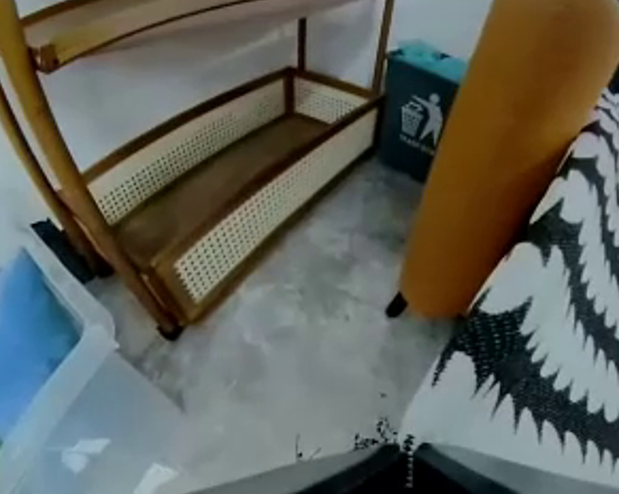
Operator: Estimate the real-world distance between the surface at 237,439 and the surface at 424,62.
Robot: 0.783 m
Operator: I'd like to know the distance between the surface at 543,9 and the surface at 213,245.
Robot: 0.481 m
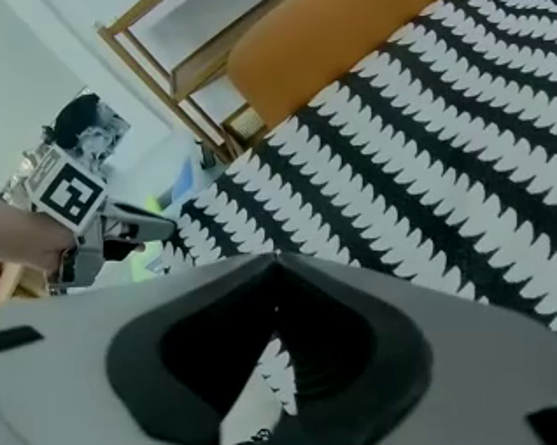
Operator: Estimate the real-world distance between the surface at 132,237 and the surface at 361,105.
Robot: 0.345 m
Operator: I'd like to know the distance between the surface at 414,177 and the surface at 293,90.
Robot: 0.198 m
